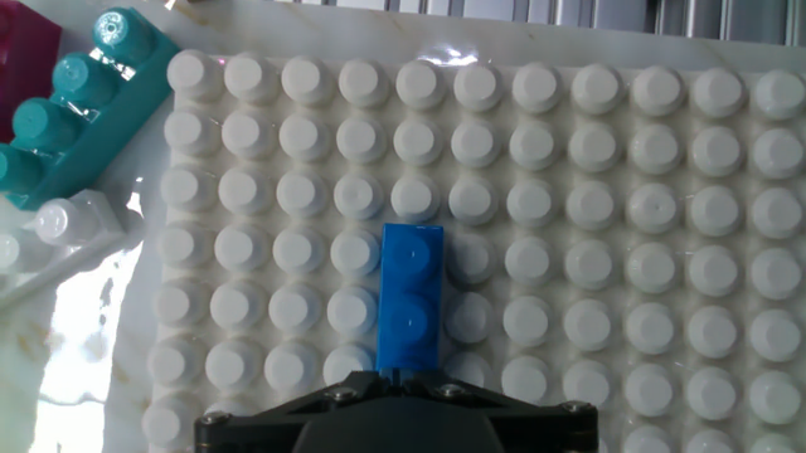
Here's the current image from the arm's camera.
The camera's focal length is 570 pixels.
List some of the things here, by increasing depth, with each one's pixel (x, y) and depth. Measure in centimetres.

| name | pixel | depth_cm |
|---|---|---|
| white studded baseplate | [630, 243] | 30.4 |
| white studded baseplate | [51, 243] | 32.0 |
| dark pink toy brick | [29, 43] | 34.1 |

